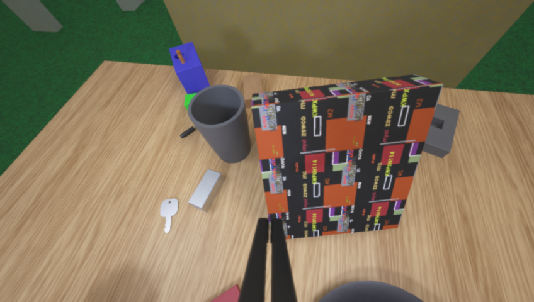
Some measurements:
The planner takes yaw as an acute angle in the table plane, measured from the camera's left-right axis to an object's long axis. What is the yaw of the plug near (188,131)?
40°.
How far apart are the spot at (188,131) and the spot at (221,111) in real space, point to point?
9.1 centimeters.
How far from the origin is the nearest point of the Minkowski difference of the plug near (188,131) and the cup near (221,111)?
5.2 centimeters.
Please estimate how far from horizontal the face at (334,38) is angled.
90°.
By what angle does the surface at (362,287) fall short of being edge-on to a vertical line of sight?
78°.
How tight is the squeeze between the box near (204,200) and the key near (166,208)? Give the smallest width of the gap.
2.3 centimeters.
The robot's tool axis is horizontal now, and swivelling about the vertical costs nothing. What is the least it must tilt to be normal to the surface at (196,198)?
90°.
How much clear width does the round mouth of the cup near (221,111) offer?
6.2 centimeters.
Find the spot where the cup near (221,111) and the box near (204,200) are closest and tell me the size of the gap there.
2.5 centimeters.
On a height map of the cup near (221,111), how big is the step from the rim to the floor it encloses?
9.7 centimeters.
